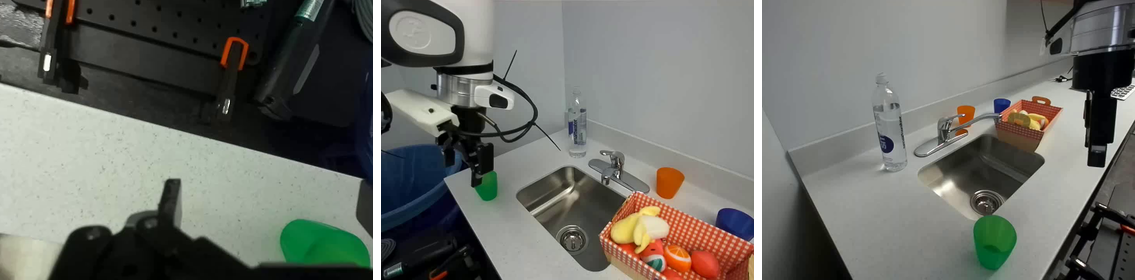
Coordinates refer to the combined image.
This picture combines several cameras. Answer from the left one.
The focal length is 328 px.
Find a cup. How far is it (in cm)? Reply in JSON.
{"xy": [320, 242], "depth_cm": 31.9}
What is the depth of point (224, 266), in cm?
8.7
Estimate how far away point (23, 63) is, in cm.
40.7
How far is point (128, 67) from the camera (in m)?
0.41
